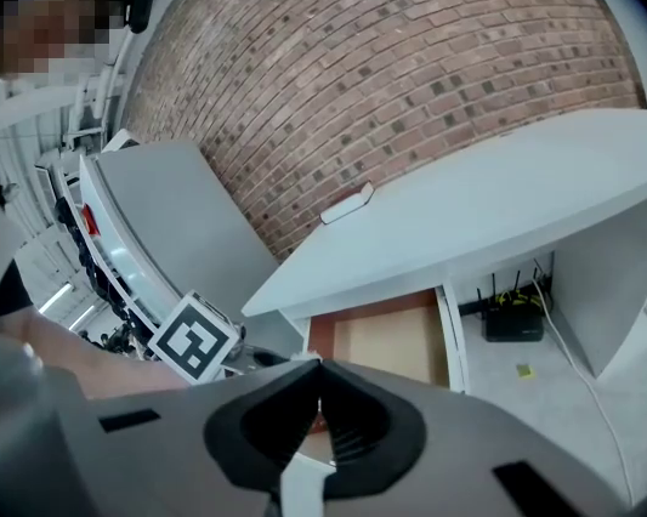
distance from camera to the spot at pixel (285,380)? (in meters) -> 0.075 meters
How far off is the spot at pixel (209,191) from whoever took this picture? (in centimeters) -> 76.5 centimeters
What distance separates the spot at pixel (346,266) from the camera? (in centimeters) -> 24.2 centimeters
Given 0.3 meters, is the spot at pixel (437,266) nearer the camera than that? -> Yep
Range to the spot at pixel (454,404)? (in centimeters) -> 4.7 centimeters
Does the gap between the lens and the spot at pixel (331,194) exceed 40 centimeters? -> Yep
